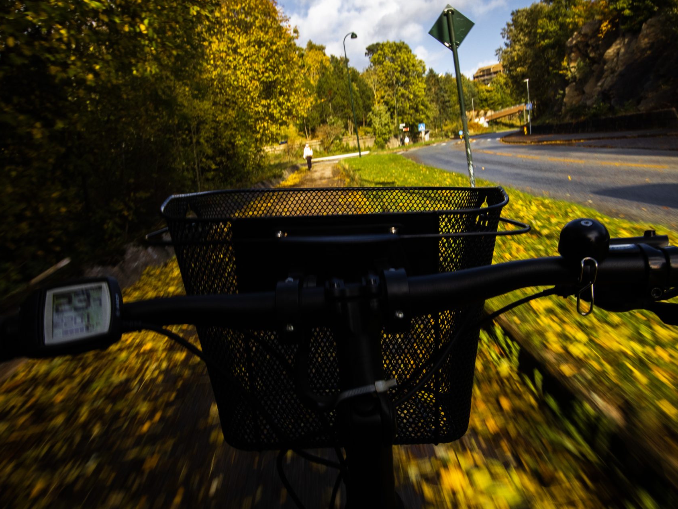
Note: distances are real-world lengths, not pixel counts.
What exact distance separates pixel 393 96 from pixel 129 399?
6970cm

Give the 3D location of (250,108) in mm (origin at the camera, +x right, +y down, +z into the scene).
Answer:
(-2989, -4801, 15443)

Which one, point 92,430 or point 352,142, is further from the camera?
point 352,142

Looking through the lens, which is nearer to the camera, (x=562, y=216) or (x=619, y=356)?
(x=619, y=356)

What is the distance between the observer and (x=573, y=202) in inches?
373

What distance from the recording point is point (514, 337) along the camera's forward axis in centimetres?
356

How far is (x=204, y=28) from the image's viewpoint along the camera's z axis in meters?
10.1

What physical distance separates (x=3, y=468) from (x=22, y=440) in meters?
0.31

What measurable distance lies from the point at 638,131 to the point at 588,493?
30.1 meters

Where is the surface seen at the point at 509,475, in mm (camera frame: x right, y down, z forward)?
(858, 1127, 2438)

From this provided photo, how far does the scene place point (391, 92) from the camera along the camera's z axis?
6880 cm

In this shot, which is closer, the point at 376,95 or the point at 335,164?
the point at 335,164

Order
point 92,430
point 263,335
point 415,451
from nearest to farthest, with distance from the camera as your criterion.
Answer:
point 263,335
point 415,451
point 92,430

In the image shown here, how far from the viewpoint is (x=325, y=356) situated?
1.40 meters

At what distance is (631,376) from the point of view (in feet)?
9.52

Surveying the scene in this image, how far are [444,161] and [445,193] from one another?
89.4 ft

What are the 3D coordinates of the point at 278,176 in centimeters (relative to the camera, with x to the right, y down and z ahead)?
(-263, -331, 1989)

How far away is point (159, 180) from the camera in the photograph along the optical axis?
28.3 feet

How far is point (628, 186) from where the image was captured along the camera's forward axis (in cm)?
1061

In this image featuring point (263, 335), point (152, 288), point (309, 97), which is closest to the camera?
point (263, 335)

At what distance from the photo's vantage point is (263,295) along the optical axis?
3.20 ft

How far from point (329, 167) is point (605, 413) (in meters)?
29.7

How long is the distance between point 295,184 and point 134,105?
13026mm
